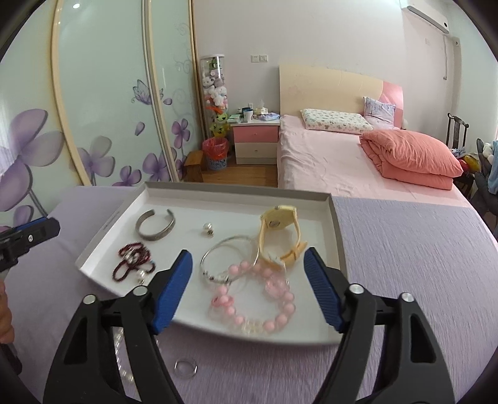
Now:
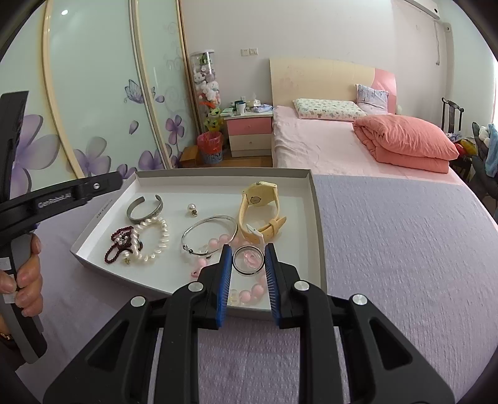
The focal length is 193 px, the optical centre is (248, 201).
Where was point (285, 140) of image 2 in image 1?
[292, 151]
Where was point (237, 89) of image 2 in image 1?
[244, 94]
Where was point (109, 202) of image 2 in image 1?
[116, 214]
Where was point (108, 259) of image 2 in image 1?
[116, 276]
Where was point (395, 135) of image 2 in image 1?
[402, 151]
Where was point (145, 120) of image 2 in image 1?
[152, 122]
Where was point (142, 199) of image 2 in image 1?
[151, 212]
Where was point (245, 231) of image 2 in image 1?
[266, 260]
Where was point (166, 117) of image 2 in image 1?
[172, 120]
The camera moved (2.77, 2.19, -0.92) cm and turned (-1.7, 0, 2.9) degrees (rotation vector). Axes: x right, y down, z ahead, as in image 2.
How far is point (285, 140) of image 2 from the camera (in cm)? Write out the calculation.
In image 1: (292, 151)
Lens distortion: small
Without the rotation = (292, 151) rotated by (1.7, 0, -2.9) degrees = (290, 143)
Disparity in x = 290 - 285 = 5 px, too small to triangulate
Depth by eye ≈ 119.6 cm
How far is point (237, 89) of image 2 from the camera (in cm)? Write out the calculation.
In image 1: (244, 94)
Lens distortion: too large to triangulate
Depth by eye ≈ 182.3 cm
